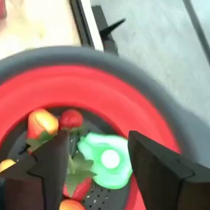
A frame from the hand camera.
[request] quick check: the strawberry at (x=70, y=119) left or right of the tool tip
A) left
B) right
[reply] A) left
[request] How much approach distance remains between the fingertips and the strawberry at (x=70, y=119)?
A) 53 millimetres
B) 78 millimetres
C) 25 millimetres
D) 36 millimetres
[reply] B) 78 millimetres
